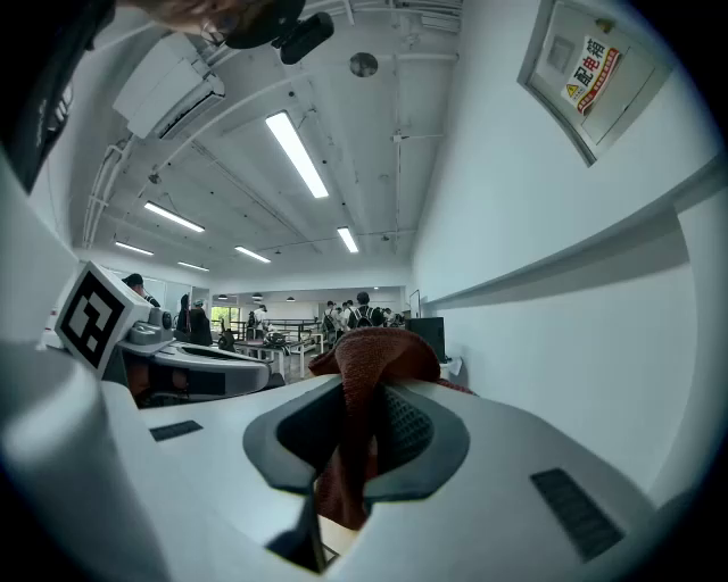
I need to know which of the spot at (x=453, y=231) and the cloth at (x=370, y=375) is farther from the camera.
the spot at (x=453, y=231)
State how much farther from the camera the spot at (x=345, y=207) is than the spot at (x=284, y=165).
116 centimeters
Say whether the spot at (x=473, y=337) is located less than 300 centimeters from the camera that shot this. True or false?
true
Depth estimate for the spot at (x=428, y=171), please.
216 centimeters
